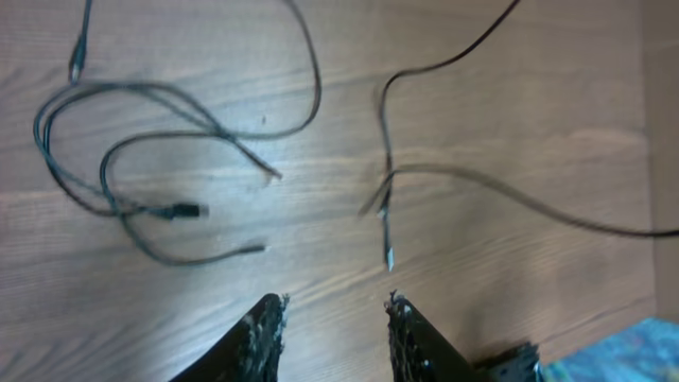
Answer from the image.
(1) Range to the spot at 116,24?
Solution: ~37.3 cm.
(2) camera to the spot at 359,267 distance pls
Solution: ~49.0 cm.
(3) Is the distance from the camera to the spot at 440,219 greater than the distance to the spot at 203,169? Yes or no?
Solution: Yes.
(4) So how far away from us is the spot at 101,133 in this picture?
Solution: ~36.9 cm.
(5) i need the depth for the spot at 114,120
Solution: ~37.4 cm.
